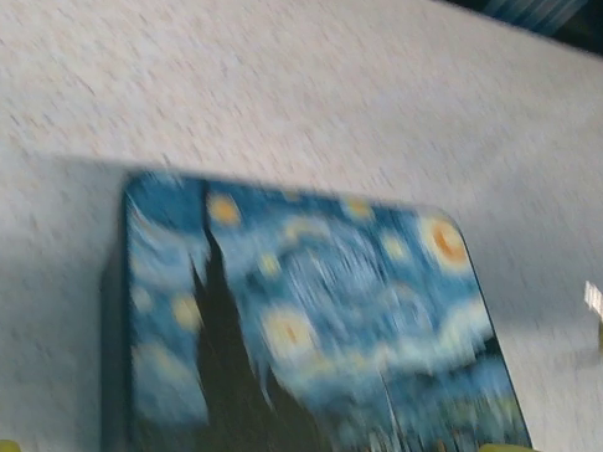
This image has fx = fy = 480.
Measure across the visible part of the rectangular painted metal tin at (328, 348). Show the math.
Physical span ≈ 18.5 cm
Edge pixels: (102, 348), (499, 348)
Span in pixels = 499 - 102 = 397 px
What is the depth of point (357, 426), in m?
0.176
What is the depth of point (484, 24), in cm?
55.6
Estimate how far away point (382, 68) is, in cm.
42.7
